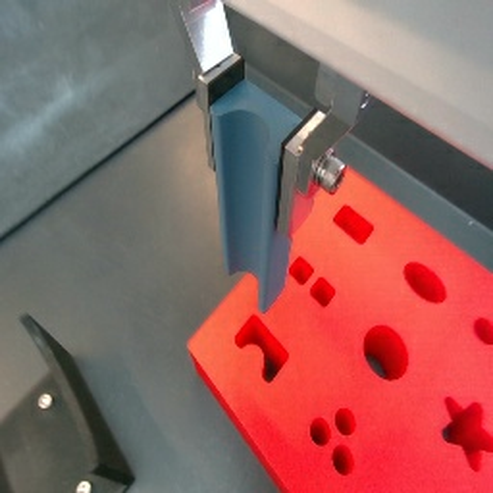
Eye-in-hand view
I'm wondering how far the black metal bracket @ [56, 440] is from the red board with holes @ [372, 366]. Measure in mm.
293 millimeters
